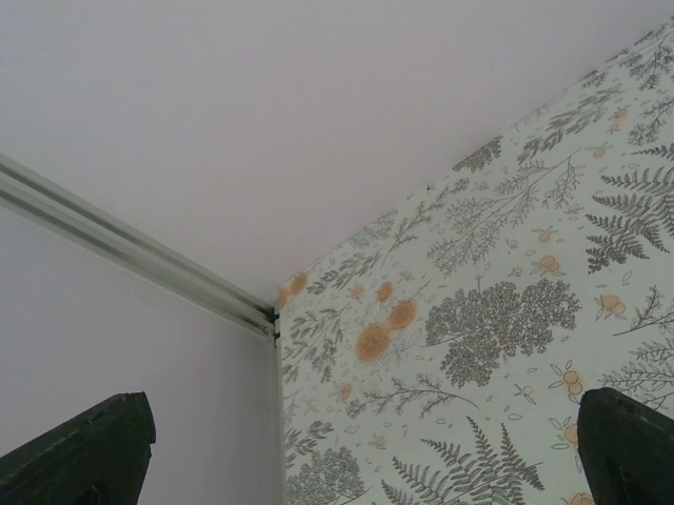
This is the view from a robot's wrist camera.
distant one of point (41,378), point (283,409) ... Point (283,409)
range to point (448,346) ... 38.5 centimetres
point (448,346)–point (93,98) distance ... 37.2 centimetres
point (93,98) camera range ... 39.8 centimetres
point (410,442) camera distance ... 36.4 centimetres
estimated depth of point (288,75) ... 40.4 centimetres
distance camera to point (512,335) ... 35.1 centimetres
